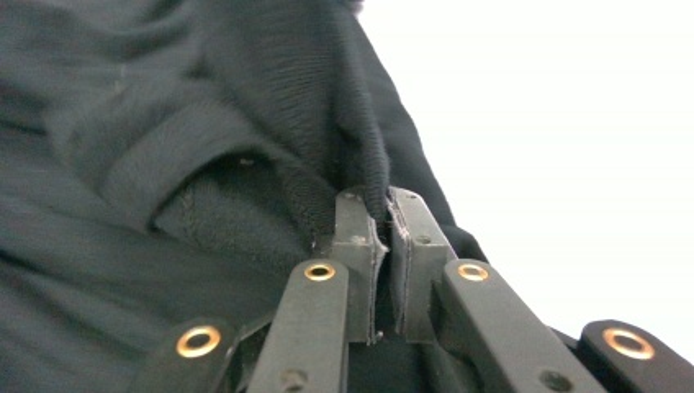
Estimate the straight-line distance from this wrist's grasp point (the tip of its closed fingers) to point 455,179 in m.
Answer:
0.09

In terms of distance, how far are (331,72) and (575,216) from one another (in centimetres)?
15.2

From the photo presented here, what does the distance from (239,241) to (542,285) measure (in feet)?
0.45

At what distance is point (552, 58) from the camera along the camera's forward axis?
245 millimetres

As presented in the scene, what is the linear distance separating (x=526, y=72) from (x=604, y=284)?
142 millimetres

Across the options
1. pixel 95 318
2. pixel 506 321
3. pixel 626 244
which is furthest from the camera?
pixel 626 244

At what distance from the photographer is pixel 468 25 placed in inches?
10.06

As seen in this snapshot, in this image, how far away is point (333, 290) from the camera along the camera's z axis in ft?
0.22

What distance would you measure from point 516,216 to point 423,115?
0.08 m

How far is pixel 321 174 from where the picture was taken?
117mm

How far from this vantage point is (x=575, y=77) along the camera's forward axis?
0.24 m

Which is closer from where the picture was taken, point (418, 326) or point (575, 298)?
point (418, 326)

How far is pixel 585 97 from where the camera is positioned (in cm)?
22.9

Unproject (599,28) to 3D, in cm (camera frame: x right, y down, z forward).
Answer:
(19.2, -12.7, 26.7)

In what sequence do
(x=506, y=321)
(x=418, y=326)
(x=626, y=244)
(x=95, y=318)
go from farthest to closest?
(x=626, y=244) > (x=95, y=318) > (x=418, y=326) > (x=506, y=321)

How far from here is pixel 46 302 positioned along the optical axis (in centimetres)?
13.0

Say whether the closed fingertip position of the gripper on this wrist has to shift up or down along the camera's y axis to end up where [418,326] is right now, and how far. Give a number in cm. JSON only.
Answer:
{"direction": "down", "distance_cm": 2.3}

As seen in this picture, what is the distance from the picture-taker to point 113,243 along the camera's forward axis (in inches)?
5.52

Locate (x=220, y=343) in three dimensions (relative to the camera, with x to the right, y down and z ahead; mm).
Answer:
(-20, 23, 55)

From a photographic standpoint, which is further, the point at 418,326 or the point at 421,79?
the point at 421,79

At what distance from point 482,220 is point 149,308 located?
151mm

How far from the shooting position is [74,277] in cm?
13.4

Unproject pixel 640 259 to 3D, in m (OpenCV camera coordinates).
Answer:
(0.144, 0.031, 0.173)

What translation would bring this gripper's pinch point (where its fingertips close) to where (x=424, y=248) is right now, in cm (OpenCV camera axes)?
(0.8, 0.5, -3.6)

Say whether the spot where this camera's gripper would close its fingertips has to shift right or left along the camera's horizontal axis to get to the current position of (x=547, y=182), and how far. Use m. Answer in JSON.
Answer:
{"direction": "right", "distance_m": 0.100}

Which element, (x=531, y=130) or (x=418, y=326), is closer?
(x=418, y=326)

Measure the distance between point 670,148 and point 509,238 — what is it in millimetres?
130
